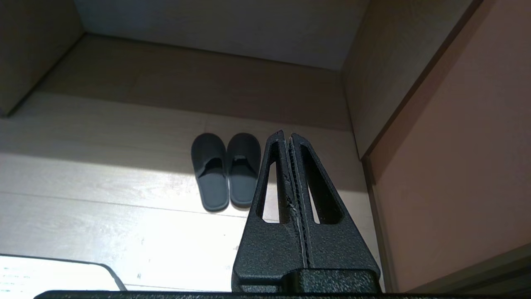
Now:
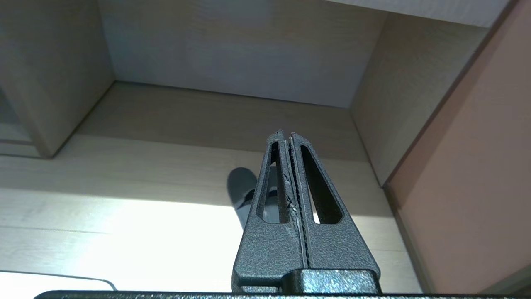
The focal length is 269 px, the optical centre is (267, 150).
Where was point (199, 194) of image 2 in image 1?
[161, 160]
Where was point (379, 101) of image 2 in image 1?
[368, 64]
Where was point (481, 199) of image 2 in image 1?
[450, 183]
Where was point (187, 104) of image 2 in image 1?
[161, 62]
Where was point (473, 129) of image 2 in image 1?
[455, 103]
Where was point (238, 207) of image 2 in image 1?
[199, 176]
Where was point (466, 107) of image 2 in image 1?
[452, 76]
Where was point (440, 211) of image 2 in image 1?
[410, 191]
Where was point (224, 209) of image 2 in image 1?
[186, 177]
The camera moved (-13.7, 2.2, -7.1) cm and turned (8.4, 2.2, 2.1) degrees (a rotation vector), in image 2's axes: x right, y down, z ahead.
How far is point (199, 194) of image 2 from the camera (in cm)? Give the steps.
Same point in image 1: (161, 160)
Lens distortion: small
Corrected for the turn = (161, 160) rotated by (-8.4, -2.2, -2.1) degrees = (148, 205)
Parallax in x = 148 - 199 = -51 px
Pixels from centre = 148 - 267 = -119 px
Depth = (focal length * move right - pixels from centre * move ahead) / parallax = (269 * (-13.7) - (-119) * (-7.1)) / (-51) = (-3685.3 - 844.9) / (-51) = -4530.2 / (-51) = 88.8 cm
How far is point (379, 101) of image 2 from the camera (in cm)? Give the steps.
Same point in image 1: (368, 64)
Lens distortion: small
Corrected for the turn = (368, 64) rotated by (-8.4, -2.2, -2.1) degrees = (351, 103)
Parallax in x = 351 - 379 = -28 px
Pixels from centre = 351 - 267 = 84 px
Depth = (focal length * move right - pixels from centre * move ahead) / parallax = (269 * (-13.7) - 84 * (-7.1)) / (-28) = (-3685.3 - (-596.4)) / (-28) = -3088.9 / (-28) = 110.3 cm
